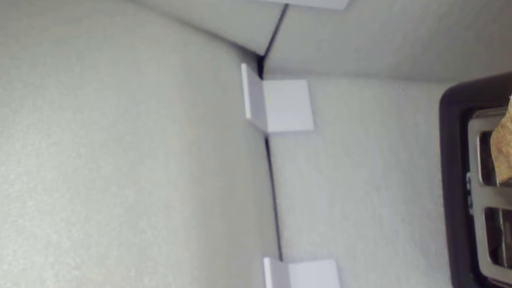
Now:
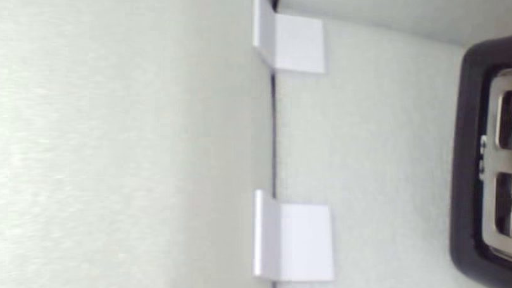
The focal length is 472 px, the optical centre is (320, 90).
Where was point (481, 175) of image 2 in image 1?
[471, 210]
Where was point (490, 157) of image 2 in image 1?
[476, 193]
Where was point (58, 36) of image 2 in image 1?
[80, 155]
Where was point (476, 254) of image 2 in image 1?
[477, 285]
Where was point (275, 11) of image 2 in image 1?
[261, 78]
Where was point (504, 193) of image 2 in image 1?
[494, 225]
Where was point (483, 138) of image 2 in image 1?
[467, 175]
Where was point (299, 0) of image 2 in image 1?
[283, 64]
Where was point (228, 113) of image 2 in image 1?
[233, 188]
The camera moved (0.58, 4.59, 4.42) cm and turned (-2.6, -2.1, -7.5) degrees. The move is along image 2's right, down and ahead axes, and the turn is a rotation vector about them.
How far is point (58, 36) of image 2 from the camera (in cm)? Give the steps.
Same point in image 1: (80, 155)
Lens distortion: small
Without the rotation = (80, 155) rotated by (2.6, 2.1, 7.5) degrees = (97, 102)
Shift in y = 102 − 36 = 66 px
Pixels from centre = 102 − 90 = 12 px
Depth = (focal length × move down − pixels from centre × move ahead) ÷ shift = (472 × 4.59 − 12 × 4.42) ÷ 66 = (2166.48 − 53.04) ÷ 66 = 2113.44 ÷ 66 = 32.0 cm
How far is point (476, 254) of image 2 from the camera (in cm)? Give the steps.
Same point in image 1: (477, 285)
Lens distortion: small
Without the rotation = (477, 285) rotated by (2.6, 2.1, 7.5) degrees = (468, 282)
Shift in y = 282 − 254 = 28 px
Pixels from centre = 282 − 90 = 192 px
Depth = (focal length × move down − pixels from centre × move ahead) ÷ shift = (472 × 4.59 − 192 × 4.42) ÷ 28 = (2166.48 − 848.64) ÷ 28 = 1317.84 ÷ 28 = 47.1 cm
